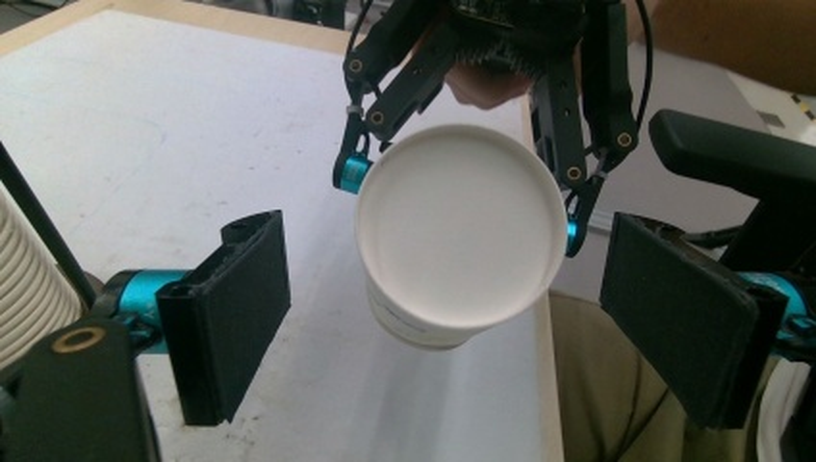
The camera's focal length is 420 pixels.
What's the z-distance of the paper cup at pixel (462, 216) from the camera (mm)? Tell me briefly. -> Measured from the camera, the paper cup at pixel (462, 216) is 121 mm away.
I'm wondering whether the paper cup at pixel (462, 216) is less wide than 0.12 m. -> yes
